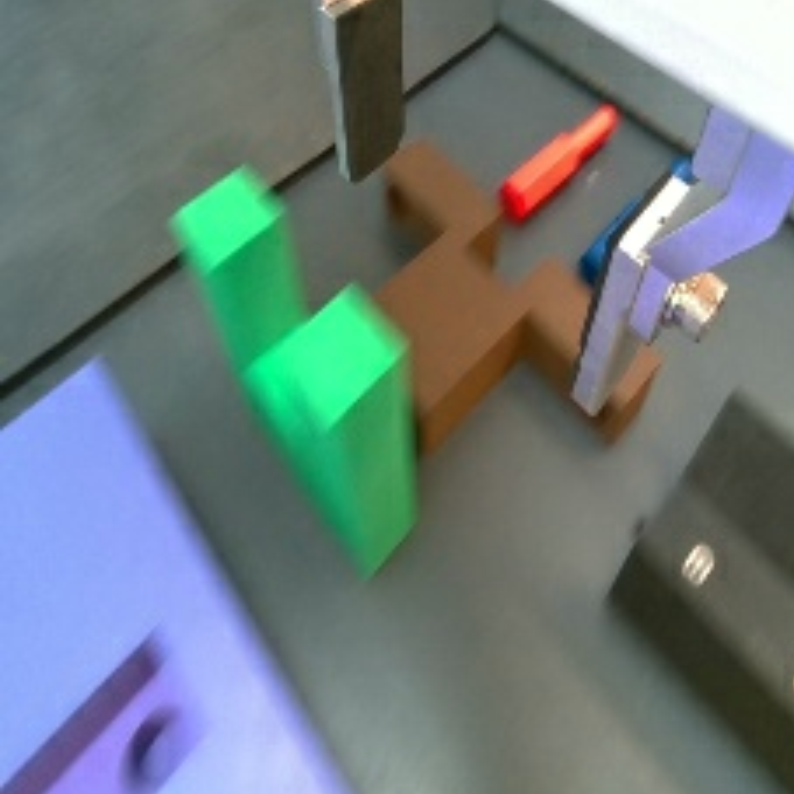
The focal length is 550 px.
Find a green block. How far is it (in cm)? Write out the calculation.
Location: (236, 236)
Endpoints: (202, 287), (288, 249)
Size in pixels = sqrt((288 - 202)^2 + (287 - 249)^2) = 94 px
Physical size ≈ 3.4 cm
Depth = focal length * physical size / size in pixels = 550 * 3.4 / 94 = 19.9 cm
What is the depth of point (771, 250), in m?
0.340
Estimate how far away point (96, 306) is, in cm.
30.9
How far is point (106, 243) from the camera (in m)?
0.310
